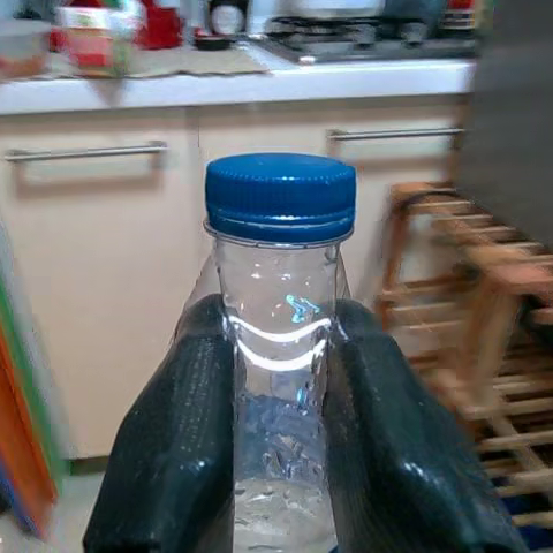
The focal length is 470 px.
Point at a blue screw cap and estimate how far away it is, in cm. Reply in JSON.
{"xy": [281, 194], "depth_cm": 7.5}
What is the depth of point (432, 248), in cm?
75.6
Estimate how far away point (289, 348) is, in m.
0.084
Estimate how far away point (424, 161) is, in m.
0.693
